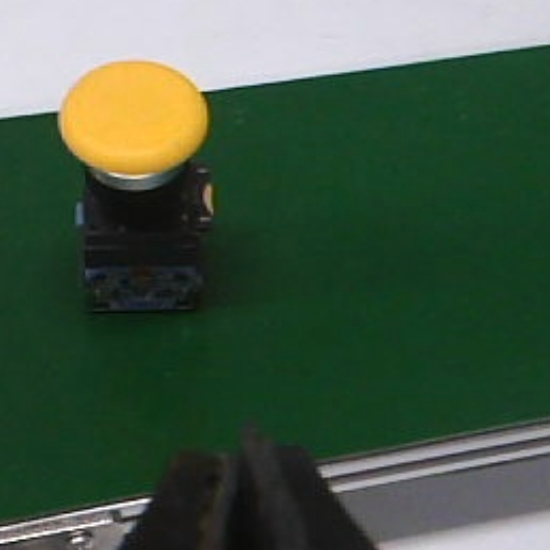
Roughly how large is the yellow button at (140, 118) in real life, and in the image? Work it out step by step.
Physical span ~ 3.6 cm
Endpoints: (60, 118), (207, 118)
Span in the image = 207 - 60 = 147 px
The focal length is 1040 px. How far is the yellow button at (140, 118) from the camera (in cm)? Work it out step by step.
Distance = focal length * physical span / span in the image = 1040 * 3.6 / 147 = 25.5 cm
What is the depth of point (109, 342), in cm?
31.4
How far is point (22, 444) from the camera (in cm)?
29.5
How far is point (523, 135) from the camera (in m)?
0.368
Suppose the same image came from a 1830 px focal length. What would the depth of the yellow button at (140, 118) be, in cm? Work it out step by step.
Distance = focal length * physical span / span in the image = 1830 * 3.6 / 147 = 44.8 cm
